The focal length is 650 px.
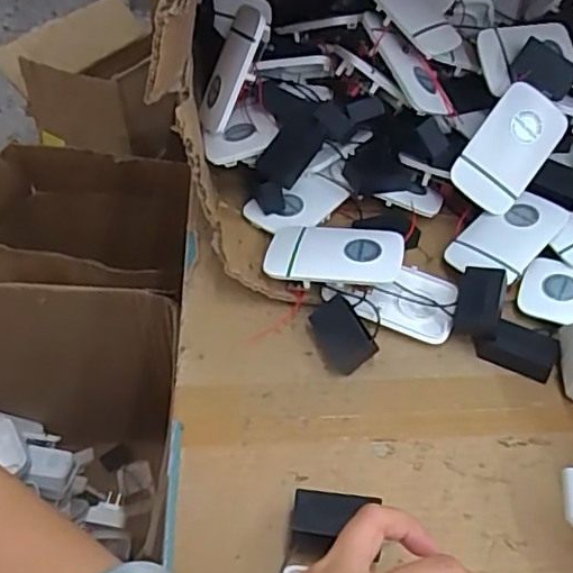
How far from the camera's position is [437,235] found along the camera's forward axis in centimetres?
51.9

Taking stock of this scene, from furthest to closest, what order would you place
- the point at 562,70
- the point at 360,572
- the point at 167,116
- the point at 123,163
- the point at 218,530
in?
the point at 167,116
the point at 123,163
the point at 562,70
the point at 218,530
the point at 360,572

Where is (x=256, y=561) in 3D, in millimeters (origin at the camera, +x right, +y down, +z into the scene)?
(-15, 145, 356)

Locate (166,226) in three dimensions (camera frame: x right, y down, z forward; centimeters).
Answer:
(-23.9, -12.2, 133.2)

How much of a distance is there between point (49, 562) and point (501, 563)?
9.10 inches

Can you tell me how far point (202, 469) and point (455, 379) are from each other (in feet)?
0.579

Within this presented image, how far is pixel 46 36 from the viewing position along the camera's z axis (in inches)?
66.97

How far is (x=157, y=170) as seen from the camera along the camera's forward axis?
4.057 feet

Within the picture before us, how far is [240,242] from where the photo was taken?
19.36 inches

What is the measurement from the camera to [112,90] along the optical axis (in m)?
1.418

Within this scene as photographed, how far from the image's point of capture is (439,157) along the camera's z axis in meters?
0.508

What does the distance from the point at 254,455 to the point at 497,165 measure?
0.283 m

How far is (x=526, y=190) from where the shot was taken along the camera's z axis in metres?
0.512

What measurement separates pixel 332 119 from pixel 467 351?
198mm

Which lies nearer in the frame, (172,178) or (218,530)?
(218,530)

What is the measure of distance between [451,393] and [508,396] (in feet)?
0.130

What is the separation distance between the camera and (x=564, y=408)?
428mm

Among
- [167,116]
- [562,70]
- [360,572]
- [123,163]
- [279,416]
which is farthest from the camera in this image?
[167,116]

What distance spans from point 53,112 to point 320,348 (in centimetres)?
127.6

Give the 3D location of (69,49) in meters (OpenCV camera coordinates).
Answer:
(-0.563, -0.617, 1.721)

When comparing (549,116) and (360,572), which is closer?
(360,572)

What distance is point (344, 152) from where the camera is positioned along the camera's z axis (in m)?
0.539
